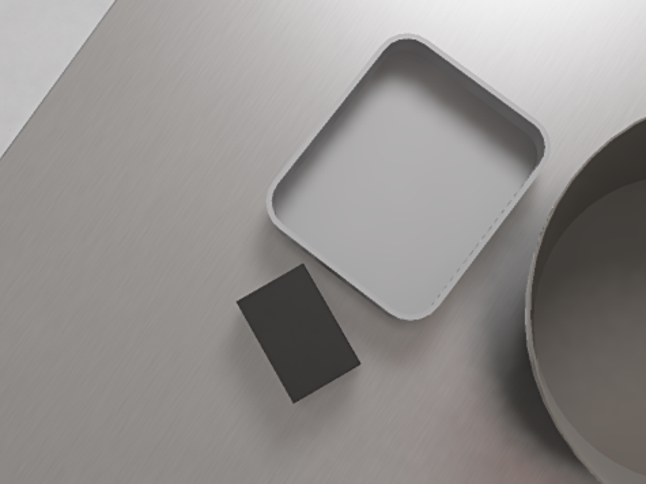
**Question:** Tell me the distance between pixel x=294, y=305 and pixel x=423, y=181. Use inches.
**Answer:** 5

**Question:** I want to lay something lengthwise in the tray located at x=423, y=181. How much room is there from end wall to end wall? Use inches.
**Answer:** 6

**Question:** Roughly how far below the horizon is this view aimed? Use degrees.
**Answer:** 82

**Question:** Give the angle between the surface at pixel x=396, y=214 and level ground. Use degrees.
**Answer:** 0

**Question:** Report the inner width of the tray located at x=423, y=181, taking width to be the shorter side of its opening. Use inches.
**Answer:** 5

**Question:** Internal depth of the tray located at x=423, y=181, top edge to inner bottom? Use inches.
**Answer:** 1

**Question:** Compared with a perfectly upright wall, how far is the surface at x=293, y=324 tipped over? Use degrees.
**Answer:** 90

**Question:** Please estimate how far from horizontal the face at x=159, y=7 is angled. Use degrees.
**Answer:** 0

